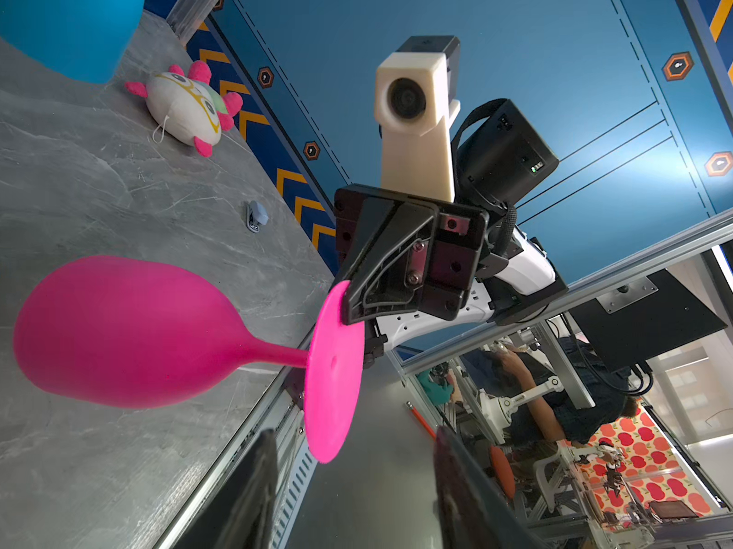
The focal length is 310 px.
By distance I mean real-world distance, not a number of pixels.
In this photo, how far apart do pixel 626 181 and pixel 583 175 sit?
0.268 feet

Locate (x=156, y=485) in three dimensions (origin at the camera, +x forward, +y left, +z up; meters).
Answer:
(0.302, 0.208, -0.195)

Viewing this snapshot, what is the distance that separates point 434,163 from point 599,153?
0.659m

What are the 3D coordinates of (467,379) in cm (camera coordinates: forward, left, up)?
(136.6, -43.6, -42.5)

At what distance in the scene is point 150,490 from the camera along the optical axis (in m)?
0.295

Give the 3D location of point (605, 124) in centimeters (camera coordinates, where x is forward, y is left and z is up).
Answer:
(63.0, -47.9, 28.3)

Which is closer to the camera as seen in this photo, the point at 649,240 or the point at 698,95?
the point at 698,95

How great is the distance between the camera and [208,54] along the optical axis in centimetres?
75.9

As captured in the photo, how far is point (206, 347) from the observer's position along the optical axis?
15.3 centimetres

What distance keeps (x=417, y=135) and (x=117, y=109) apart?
531 millimetres

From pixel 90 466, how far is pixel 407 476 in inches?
22.92

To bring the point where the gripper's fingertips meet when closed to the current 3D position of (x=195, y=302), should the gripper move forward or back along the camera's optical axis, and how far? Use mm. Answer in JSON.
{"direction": "forward", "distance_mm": 63}

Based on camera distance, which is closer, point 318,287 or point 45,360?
point 45,360

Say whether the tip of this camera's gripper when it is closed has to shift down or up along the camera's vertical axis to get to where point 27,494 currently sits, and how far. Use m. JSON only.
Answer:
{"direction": "down", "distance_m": 0.109}

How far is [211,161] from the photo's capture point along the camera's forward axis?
0.592 metres

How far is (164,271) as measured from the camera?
165 millimetres

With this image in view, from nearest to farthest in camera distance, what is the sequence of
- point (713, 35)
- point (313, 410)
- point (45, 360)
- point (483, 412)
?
point (313, 410), point (45, 360), point (713, 35), point (483, 412)

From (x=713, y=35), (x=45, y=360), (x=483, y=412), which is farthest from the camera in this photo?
(x=483, y=412)

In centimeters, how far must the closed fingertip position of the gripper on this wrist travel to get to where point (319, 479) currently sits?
45.5

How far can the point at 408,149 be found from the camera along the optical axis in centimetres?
18.9

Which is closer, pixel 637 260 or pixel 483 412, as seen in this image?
pixel 637 260

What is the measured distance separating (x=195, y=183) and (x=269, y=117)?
1.110 feet

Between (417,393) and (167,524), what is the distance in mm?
704

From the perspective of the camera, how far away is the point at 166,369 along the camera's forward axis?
14.8 cm

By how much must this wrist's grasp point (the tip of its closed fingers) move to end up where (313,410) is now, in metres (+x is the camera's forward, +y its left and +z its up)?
(0.025, 0.017, 0.000)

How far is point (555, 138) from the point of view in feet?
2.153

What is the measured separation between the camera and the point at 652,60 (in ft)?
1.918
